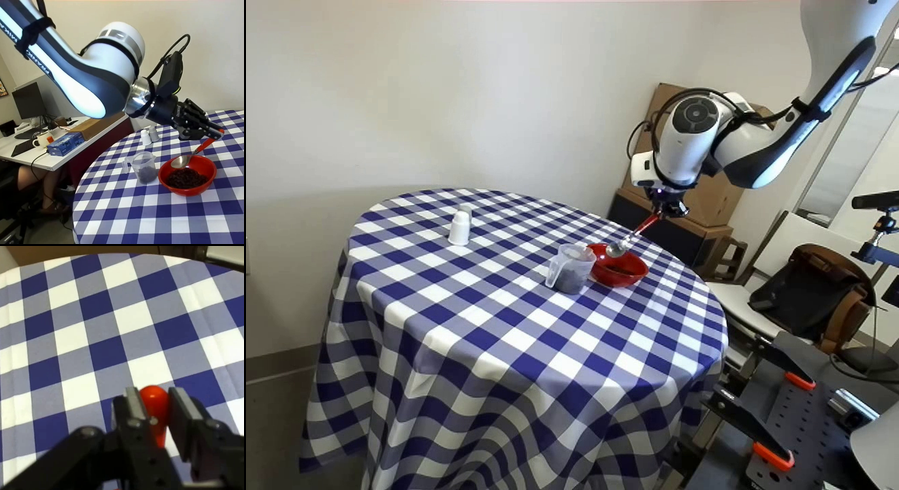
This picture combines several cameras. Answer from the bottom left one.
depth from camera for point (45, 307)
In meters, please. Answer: 0.456 meters
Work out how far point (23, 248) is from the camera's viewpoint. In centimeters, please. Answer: 109.9 centimeters
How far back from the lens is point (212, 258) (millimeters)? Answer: 836 millimeters
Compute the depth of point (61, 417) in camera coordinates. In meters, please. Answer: 0.370 meters
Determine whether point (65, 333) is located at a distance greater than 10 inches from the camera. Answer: Yes
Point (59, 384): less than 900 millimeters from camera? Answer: Yes
